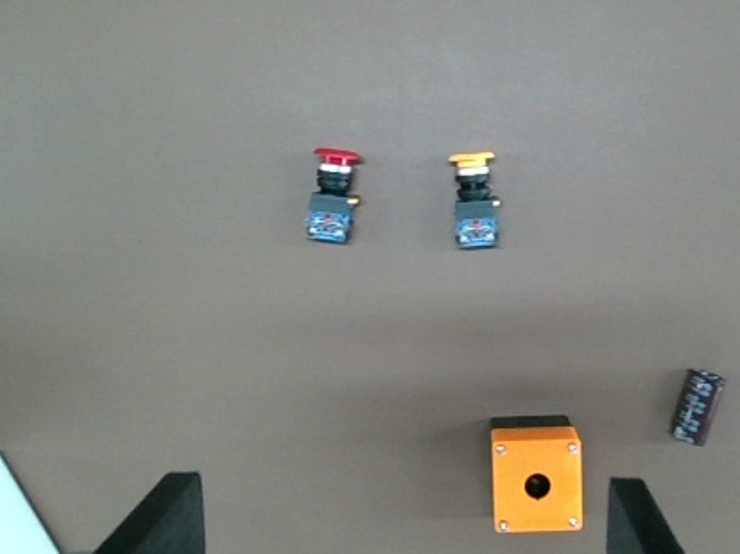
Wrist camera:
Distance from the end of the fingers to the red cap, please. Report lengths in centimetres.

My estimate: 45.0 cm.

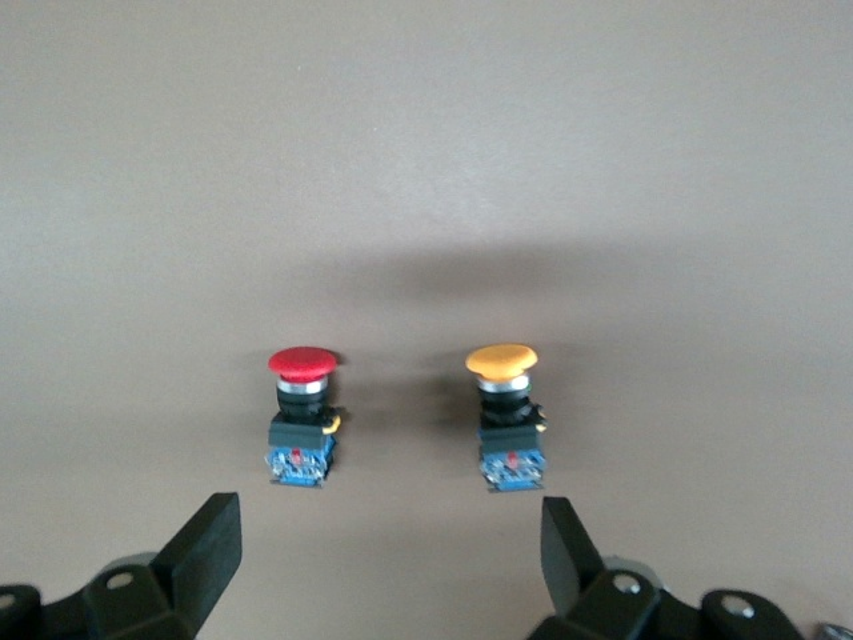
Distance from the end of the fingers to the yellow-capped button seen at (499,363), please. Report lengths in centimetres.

My estimate: 13.6 cm.

